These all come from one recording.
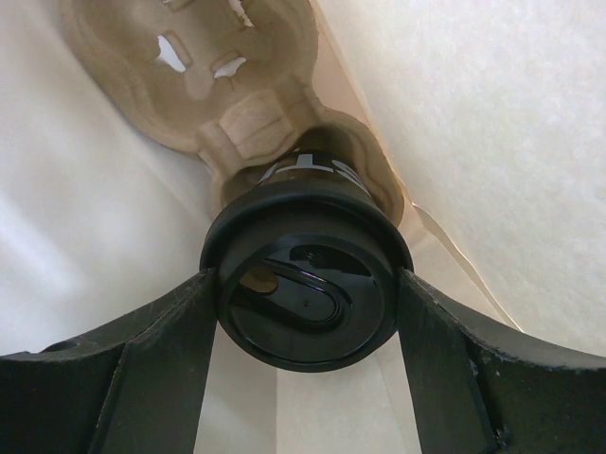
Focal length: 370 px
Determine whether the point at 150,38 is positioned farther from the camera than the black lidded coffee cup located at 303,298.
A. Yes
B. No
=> A
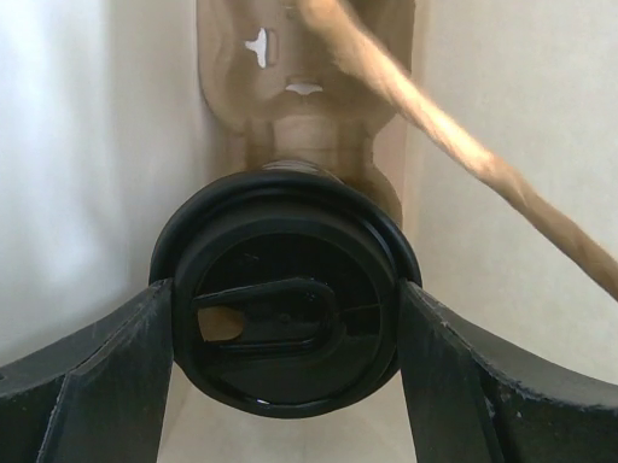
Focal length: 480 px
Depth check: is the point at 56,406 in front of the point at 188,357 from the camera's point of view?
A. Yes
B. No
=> A
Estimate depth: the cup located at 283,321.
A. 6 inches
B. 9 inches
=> A
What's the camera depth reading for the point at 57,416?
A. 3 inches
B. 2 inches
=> A
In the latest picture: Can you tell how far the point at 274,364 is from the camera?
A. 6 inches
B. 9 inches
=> A
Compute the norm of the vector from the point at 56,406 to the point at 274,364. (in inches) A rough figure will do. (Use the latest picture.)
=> 3 inches.
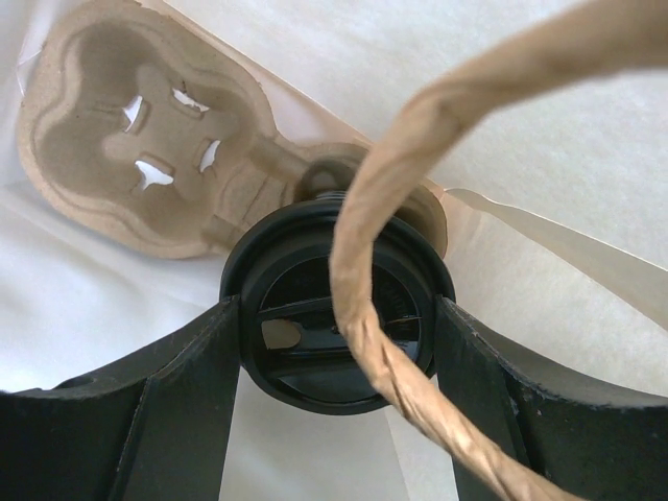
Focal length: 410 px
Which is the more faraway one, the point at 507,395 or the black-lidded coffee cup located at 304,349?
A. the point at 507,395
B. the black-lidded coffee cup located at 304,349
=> B
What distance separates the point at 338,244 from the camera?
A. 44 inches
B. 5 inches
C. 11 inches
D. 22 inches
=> B
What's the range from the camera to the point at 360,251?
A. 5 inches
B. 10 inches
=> A
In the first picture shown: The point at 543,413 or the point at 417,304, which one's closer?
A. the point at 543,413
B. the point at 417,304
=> A
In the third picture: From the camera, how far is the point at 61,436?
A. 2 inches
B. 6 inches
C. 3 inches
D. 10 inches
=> A
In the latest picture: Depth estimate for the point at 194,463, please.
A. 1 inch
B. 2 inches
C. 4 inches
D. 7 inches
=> C
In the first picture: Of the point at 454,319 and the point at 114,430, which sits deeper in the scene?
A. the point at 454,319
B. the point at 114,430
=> A
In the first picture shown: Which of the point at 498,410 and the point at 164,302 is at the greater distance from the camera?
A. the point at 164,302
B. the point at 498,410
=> A
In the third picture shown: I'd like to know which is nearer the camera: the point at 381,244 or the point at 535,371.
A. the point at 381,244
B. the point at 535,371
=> B
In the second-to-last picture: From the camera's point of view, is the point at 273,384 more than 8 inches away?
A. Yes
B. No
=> B
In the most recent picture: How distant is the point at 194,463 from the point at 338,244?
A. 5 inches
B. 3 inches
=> B
